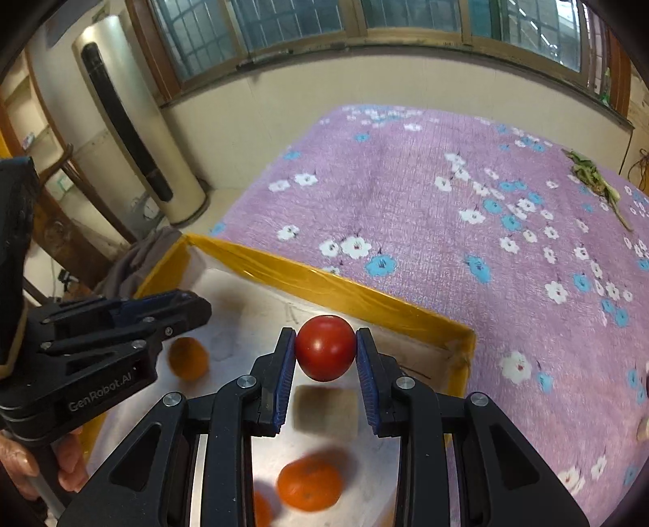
Could you work out the distance between point x=371, y=189 and point x=375, y=89, in centimeters? Round it. Use a full sentence.
The distance from point x=371, y=189 to point x=375, y=89 is 92 cm.
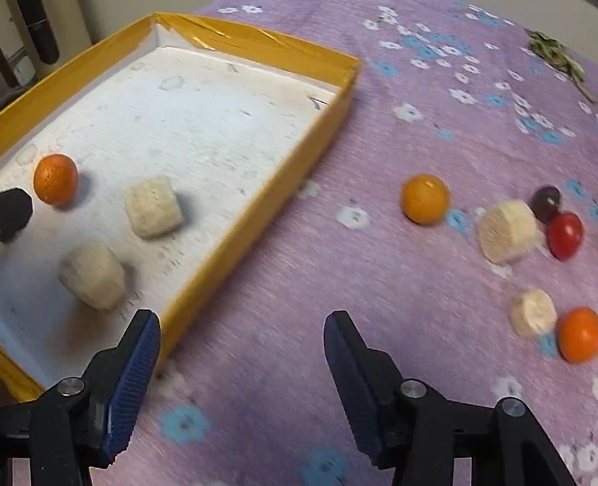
Could you work out the distance between point x=460, y=31 and point x=95, y=107, in centimeters? Round it. Use a full sentence.
The distance from point x=460, y=31 to point x=95, y=107 is 47 cm.
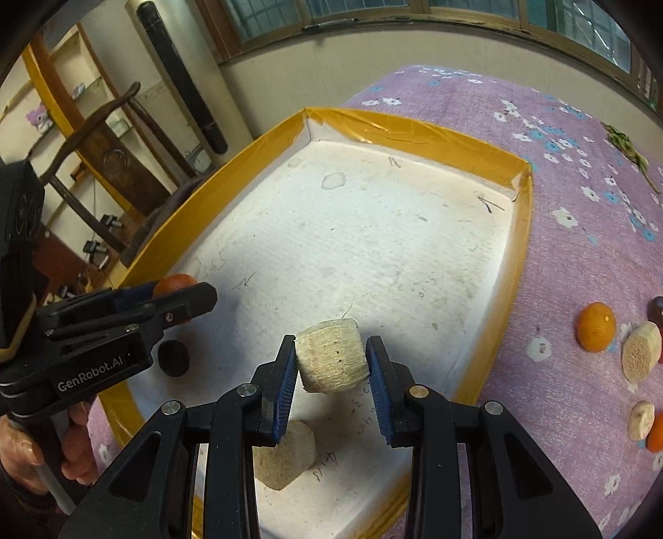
Could you work out the distance between point x=312, y=99 and point x=442, y=157, in centimeters? Round it. Use a full sentence.
The distance from point x=312, y=99 to point x=442, y=157 is 146 cm.
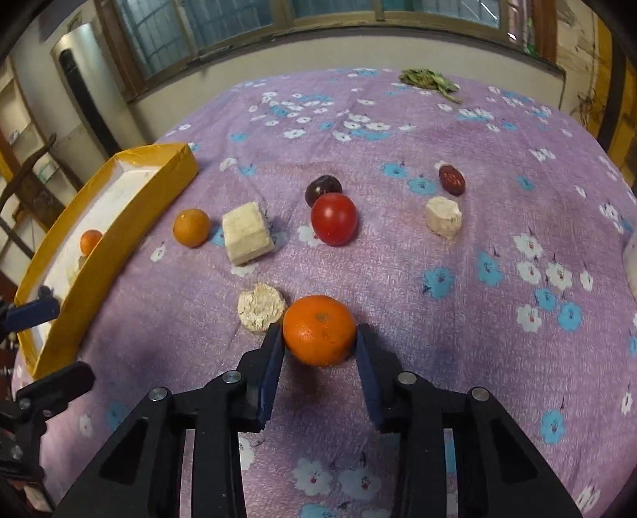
Could you work out the distance between point x=403, y=234 and point x=325, y=270, in centimeters? Round it. Use a full sentence.
The distance from point x=403, y=234 to point x=325, y=270 is 6 cm.
